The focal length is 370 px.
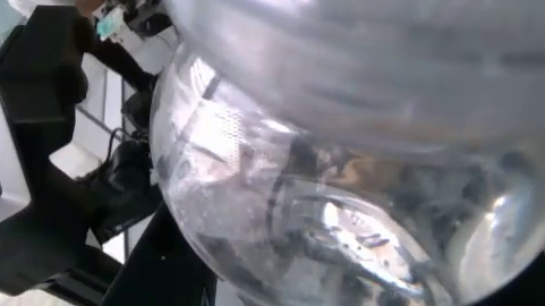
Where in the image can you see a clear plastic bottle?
(374, 202)

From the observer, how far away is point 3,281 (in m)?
0.267

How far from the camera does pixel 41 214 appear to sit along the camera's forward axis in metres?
0.248

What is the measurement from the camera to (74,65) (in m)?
0.195

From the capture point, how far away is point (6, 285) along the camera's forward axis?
269 millimetres

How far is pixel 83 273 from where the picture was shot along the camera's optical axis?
299mm

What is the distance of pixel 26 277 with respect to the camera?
27.3cm

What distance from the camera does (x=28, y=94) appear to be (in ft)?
0.599

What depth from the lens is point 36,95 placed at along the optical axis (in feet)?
0.602

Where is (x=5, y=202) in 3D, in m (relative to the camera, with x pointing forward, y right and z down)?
(0.219, -0.158, 0.029)

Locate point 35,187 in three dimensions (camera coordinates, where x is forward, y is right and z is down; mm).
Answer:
(224, -143, 21)
